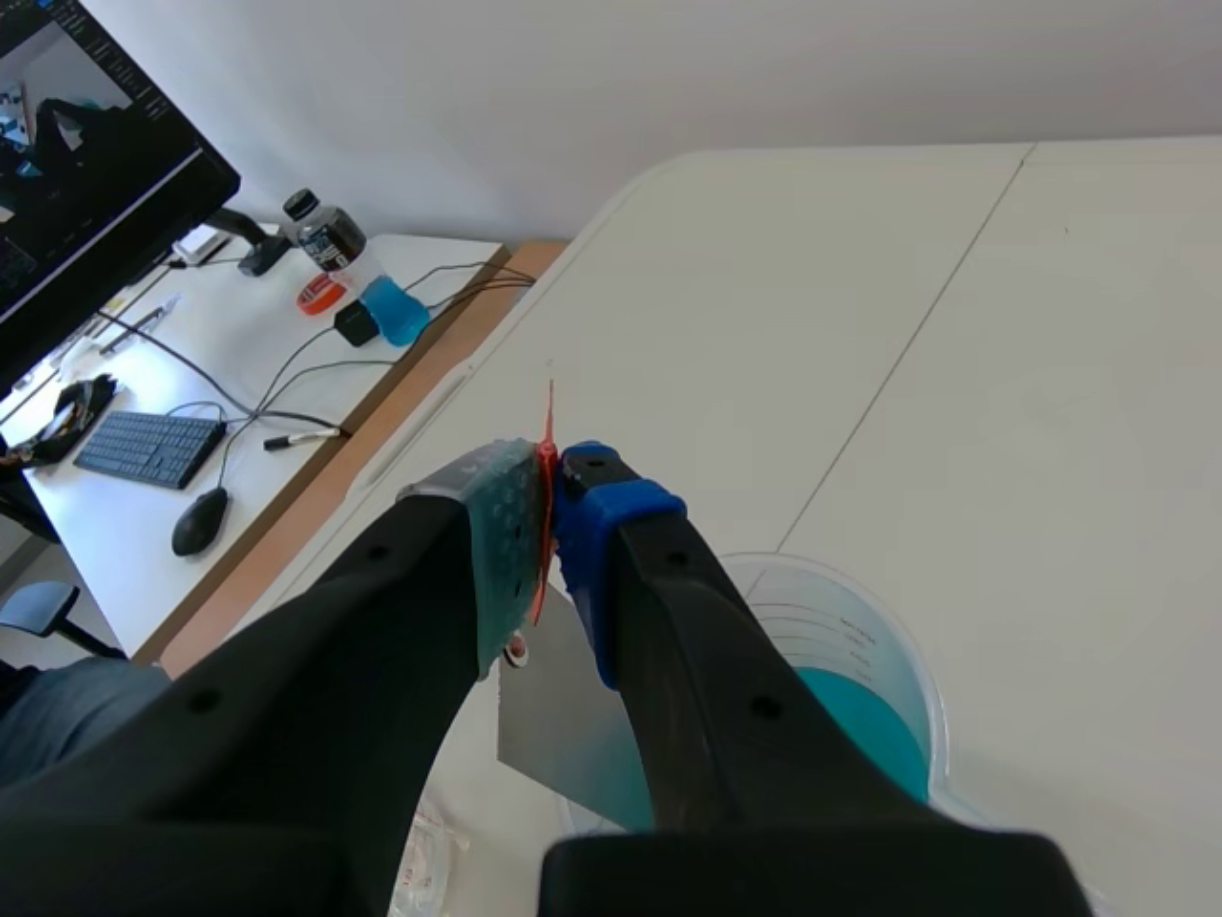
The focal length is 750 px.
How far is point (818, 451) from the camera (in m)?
0.334
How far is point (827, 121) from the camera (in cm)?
61.2
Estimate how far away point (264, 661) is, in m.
0.069
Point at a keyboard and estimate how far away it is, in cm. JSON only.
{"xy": [159, 449], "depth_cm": 112.0}
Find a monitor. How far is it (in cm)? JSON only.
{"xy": [107, 176], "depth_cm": 112.2}
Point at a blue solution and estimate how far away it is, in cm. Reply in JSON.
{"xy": [401, 316], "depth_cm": 98.6}
